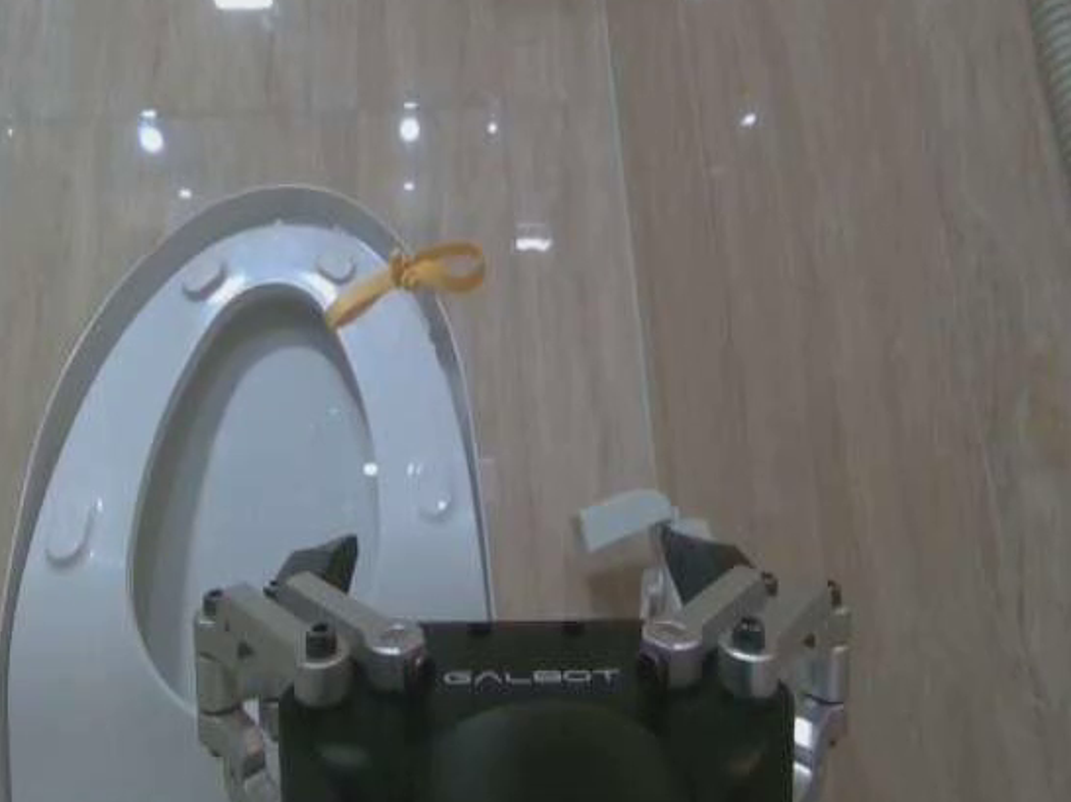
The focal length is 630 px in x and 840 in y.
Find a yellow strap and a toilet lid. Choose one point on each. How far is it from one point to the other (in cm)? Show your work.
Yellow strap: pixel (428, 269), depth ≈ 60.4 cm
Toilet lid: pixel (222, 432), depth ≈ 59.8 cm
Gap in the image plane ≈ 22.8 cm
Depth gap = 60.4 − 59.8 = 0.6 cm
Total distance = √(gap in the image plane² + depth gap²) = √(22.8² + 0.6²) = 22.8 cm
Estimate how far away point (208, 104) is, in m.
0.923
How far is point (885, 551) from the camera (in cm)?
44.4
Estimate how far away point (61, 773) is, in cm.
44.0
